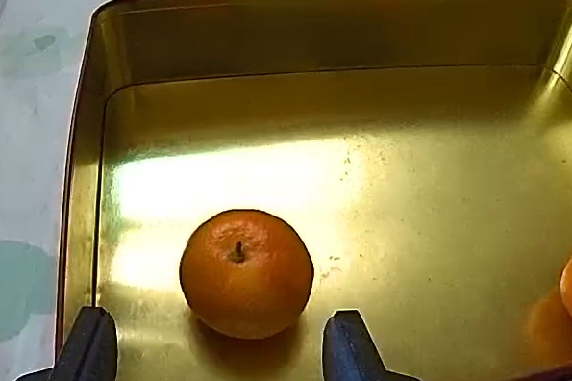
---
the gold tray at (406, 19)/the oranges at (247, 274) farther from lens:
The gold tray.
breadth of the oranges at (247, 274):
4.2 centimeters.
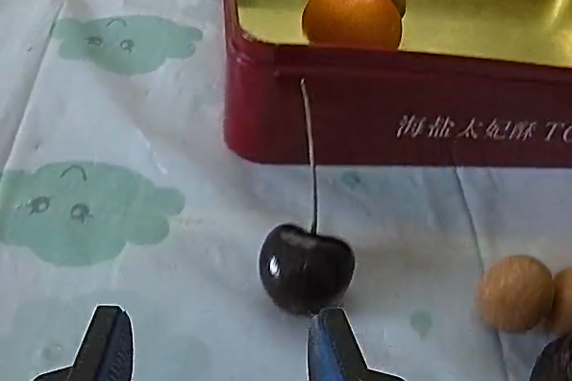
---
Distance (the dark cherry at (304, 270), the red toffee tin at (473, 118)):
8.7 centimeters.
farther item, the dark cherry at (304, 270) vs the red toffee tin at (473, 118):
The red toffee tin.
